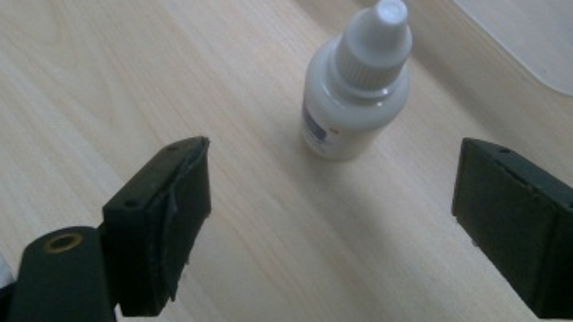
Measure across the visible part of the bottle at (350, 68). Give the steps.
Physical size ≈ 2.9 cm
Endpoints: (325, 43), (396, 114)
Size in pixels = √((396 - 325)² + (114 - 43)²) = 100 px
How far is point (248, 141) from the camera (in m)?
0.154
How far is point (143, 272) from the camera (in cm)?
6.5
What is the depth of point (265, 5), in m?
0.169
